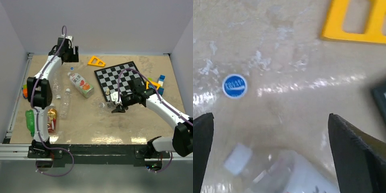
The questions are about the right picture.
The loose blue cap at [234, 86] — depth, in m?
I'd estimate 0.268 metres.

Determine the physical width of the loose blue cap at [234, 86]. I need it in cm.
It's about 2.8 centimetres across.

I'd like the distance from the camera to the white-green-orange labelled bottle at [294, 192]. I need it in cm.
Somewhere near 21.0 centimetres.

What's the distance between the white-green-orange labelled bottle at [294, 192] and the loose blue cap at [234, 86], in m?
Looks like 0.129 metres.

